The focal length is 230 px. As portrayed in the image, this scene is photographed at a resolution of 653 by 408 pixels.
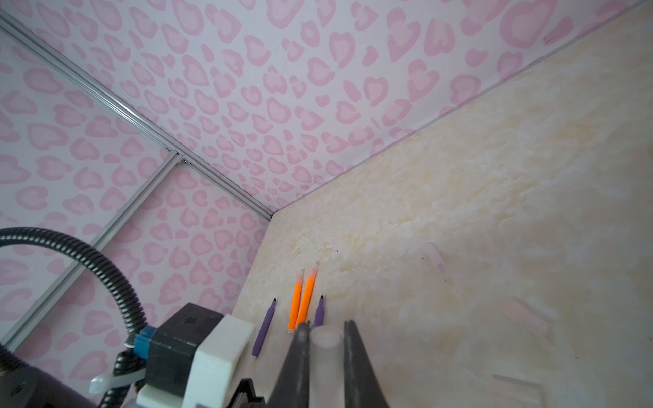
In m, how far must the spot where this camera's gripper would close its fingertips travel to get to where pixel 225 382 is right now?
0.060

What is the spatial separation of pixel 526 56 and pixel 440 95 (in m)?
0.147

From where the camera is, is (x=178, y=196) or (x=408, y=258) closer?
(x=408, y=258)

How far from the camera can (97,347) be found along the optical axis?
1.844 feet

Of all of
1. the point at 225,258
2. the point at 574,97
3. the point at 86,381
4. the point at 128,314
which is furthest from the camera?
the point at 225,258

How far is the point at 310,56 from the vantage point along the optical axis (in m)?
0.511

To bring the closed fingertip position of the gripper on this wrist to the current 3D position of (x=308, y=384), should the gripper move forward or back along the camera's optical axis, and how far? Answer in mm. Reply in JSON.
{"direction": "back", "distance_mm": 30}

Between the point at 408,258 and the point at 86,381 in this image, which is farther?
the point at 86,381

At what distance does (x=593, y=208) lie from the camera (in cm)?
23.9

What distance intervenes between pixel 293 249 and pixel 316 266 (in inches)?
5.72

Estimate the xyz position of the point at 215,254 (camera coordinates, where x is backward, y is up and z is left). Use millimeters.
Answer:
(-815, -167, 390)

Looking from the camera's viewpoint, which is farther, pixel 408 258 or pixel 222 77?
pixel 222 77

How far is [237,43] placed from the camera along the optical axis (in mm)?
530

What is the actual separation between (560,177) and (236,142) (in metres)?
0.763

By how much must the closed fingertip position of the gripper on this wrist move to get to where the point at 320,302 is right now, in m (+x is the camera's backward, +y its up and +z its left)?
(-0.350, -0.127, 0.006)

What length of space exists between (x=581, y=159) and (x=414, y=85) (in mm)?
321

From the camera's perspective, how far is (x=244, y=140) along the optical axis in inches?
29.04

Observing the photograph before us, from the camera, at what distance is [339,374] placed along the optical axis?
0.221 feet

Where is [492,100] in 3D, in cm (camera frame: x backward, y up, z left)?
(-42.1, 18.1, -31.1)

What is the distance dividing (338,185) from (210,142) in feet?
1.528

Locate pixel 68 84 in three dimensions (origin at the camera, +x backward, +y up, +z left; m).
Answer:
(-0.666, 0.330, 0.748)

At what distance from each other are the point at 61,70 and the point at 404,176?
3.233ft

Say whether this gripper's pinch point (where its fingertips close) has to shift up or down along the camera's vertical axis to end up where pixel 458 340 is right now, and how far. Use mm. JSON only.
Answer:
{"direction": "down", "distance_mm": 95}

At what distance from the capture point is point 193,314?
5.18 inches

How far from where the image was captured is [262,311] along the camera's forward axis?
1.951 ft

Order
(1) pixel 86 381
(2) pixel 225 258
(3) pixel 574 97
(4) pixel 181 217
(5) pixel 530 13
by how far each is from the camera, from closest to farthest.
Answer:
(3) pixel 574 97 < (5) pixel 530 13 < (1) pixel 86 381 < (4) pixel 181 217 < (2) pixel 225 258

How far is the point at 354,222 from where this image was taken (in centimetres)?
51.9
